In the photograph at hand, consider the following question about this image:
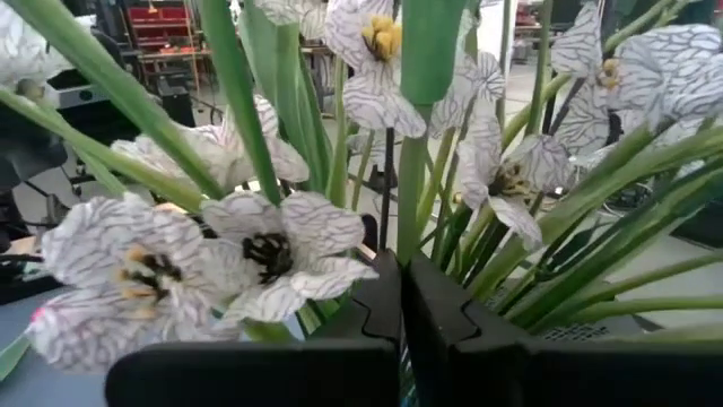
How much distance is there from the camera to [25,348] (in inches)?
12.97

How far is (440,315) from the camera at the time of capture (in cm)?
6.7

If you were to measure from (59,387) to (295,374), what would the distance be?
0.40m

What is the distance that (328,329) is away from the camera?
6.1cm

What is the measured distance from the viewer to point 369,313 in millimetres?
66

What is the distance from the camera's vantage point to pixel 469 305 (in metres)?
0.07

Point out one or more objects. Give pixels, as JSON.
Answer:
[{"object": "green flower stem", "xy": [411, 209]}]

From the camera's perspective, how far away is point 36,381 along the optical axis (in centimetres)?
31.6

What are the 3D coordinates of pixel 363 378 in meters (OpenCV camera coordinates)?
(0.000, 0.016, 0.034)

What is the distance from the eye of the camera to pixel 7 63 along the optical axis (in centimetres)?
15.2

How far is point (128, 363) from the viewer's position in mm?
34

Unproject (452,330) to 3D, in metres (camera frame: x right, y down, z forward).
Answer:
(0.015, 0.022, 0.062)

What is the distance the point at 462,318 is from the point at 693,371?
3.5 cm

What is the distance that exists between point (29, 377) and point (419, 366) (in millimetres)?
407
